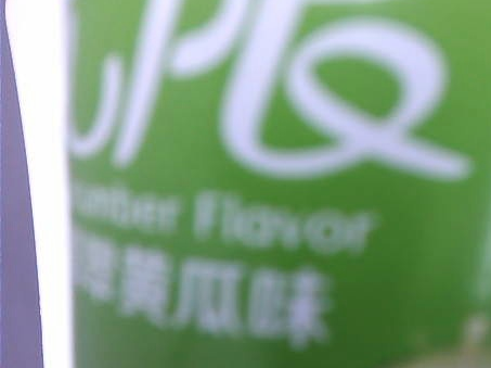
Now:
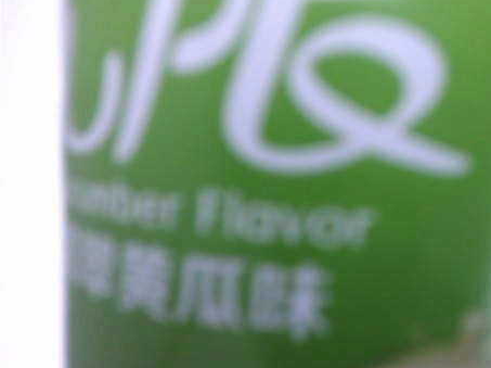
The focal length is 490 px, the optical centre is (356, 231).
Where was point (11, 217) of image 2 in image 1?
[62, 367]
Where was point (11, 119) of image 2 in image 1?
[62, 278]
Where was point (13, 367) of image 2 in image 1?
out of view
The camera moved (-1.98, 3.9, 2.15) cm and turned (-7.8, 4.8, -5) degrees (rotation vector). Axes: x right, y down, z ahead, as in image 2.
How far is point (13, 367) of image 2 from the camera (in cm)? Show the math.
Match in image 1: out of view, so can't triangulate
Estimated depth ≈ 32.8 cm
